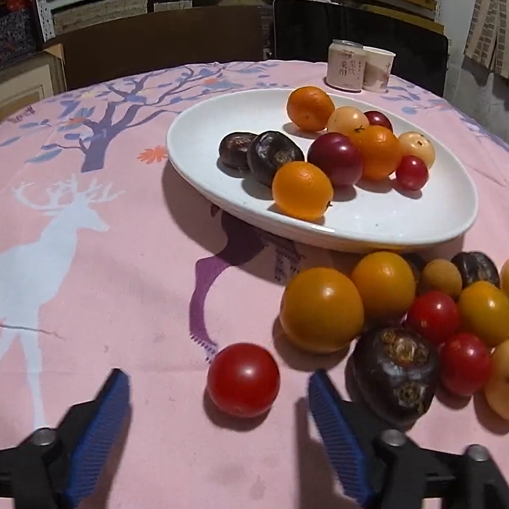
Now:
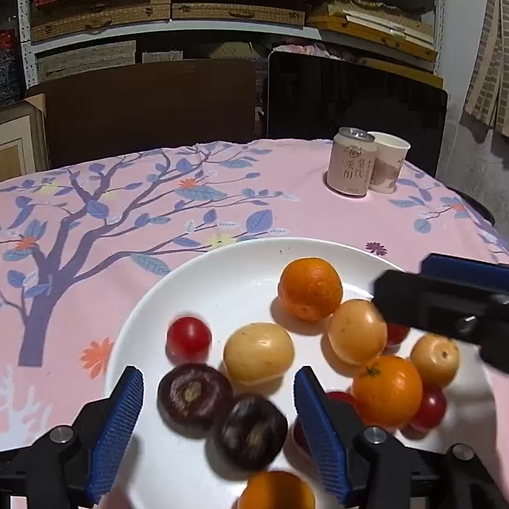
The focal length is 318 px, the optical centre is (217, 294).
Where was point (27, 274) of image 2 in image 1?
[82, 133]
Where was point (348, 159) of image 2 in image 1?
[341, 60]
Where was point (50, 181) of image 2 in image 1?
[89, 91]
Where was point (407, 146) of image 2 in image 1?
[392, 55]
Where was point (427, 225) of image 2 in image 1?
[413, 111]
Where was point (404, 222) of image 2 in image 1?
[393, 107]
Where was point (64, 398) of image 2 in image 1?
[122, 178]
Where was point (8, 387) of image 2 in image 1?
[72, 183]
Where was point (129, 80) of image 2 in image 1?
[142, 27]
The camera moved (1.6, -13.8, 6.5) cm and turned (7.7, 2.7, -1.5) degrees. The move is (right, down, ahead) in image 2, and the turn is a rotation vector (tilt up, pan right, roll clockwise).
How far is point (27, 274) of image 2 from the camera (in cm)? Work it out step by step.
In image 1: (82, 133)
Lens distortion: too large to triangulate
Depth ≈ 28.1 cm
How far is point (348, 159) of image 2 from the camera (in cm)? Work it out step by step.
In image 1: (341, 60)
Lens distortion: too large to triangulate
Depth ≈ 37.8 cm
